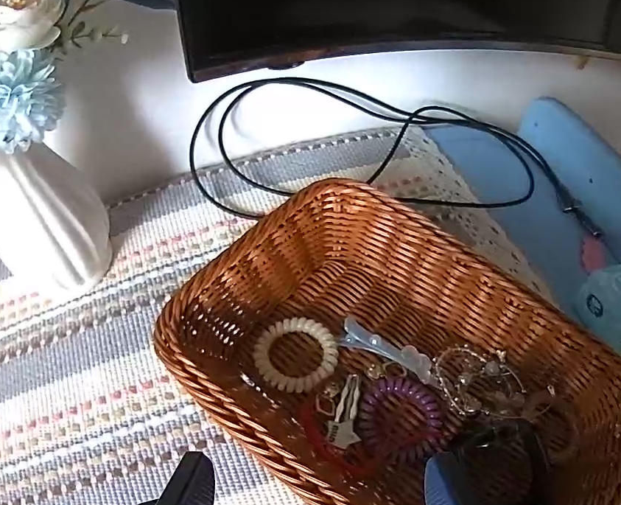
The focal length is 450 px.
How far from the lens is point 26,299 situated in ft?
1.15

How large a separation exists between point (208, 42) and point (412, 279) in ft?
0.71

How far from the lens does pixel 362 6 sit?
262mm

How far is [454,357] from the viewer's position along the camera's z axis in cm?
29.5

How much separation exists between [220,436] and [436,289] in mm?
183

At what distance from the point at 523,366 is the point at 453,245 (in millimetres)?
98

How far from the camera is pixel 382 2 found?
10.38 inches

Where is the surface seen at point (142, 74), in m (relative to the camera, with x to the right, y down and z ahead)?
(-0.140, -0.155, 0.347)

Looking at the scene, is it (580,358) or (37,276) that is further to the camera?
(37,276)

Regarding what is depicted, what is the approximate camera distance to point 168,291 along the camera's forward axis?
354 mm

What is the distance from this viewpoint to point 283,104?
0.42m

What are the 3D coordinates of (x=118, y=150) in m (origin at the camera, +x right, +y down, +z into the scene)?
(-0.174, -0.100, 0.387)

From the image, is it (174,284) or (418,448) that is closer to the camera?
(418,448)

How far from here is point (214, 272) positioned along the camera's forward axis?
284 mm

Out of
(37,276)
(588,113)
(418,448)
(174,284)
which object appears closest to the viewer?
(418,448)

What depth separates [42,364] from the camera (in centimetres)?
31.3

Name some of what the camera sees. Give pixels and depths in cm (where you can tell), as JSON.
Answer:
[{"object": "brown wicker basket", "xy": [333, 236], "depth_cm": 35.4}, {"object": "purple coil tie", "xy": [401, 418]}, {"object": "black cable", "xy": [377, 110]}, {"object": "cream coil hair tie", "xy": [296, 355]}, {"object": "pale blue clip", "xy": [377, 346], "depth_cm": 28.6}, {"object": "silver clip", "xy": [344, 420], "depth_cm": 26.4}]

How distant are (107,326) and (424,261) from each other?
249mm
